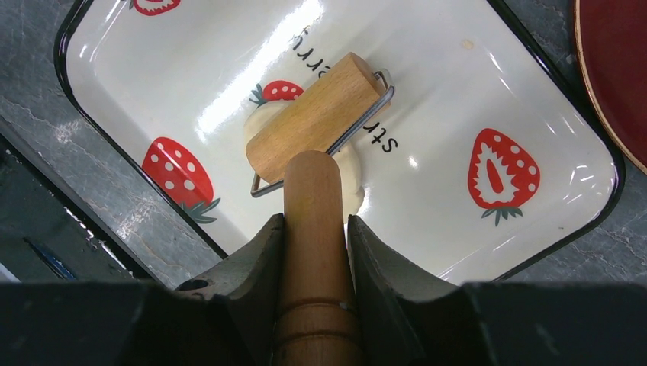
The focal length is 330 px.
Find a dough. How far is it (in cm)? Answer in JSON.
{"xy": [346, 158], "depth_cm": 24.2}
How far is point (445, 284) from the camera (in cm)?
7.5
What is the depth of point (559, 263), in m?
0.24
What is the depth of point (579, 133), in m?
0.21
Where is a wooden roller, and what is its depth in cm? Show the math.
Pixel: (313, 121)
Edge pixels: (296, 100), (333, 142)
Size in the image = sqrt((333 - 296)^2 + (142 - 100)^2) = 56 px
Physical size: about 3.3 cm
Depth = focal length * physical size / size in the image = 330 * 3.3 / 56 = 19.4 cm
